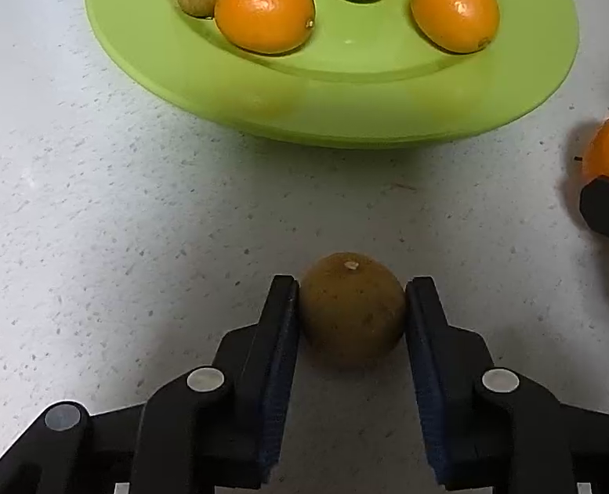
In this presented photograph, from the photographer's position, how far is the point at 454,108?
14.6 centimetres

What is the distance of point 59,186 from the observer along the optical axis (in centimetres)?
14.4

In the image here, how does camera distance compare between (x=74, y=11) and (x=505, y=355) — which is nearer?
(x=505, y=355)

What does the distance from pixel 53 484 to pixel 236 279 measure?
0.084m

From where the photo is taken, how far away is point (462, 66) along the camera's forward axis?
161 millimetres

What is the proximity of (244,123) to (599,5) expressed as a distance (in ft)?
0.727

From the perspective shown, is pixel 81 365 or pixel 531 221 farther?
pixel 531 221

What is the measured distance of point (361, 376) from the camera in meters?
0.125

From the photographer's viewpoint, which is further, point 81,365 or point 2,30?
point 2,30

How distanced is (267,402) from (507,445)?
40 millimetres

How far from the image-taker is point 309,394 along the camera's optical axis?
12.3cm

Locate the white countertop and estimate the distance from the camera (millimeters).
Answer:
[5, 225], 137 millimeters

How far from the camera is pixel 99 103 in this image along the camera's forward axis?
0.159 metres

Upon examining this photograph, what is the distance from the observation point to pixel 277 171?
151 mm

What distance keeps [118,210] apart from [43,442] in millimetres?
89

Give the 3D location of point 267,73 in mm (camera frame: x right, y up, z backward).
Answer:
(-13, 57, -153)

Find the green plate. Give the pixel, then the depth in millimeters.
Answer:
(139,45), 150 millimeters

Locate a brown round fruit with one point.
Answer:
(352, 319)

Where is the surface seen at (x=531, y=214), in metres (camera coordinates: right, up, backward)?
(0.076, 0.009, -0.148)

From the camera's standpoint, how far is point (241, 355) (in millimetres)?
93
